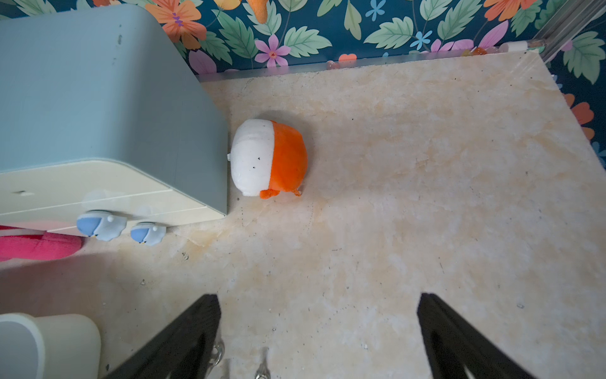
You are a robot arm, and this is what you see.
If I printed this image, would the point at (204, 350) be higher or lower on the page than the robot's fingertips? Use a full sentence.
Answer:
The point at (204, 350) is lower in the image.
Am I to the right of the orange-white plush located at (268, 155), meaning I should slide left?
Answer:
yes
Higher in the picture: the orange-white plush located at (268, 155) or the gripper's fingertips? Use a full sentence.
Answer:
In the picture, the orange-white plush located at (268, 155) appears higher than the gripper's fingertips.
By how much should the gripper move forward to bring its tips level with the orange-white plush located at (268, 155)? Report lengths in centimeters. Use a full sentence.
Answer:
The gripper's remaining advance to be level with the orange-white plush located at (268, 155) is 16.5 centimeters.
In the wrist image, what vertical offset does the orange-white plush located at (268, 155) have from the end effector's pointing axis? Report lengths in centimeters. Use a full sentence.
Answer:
In the wrist camera image, the vertical offset of the orange-white plush located at (268, 155) from the gripper's pointing line is 1.0 centimeters up.
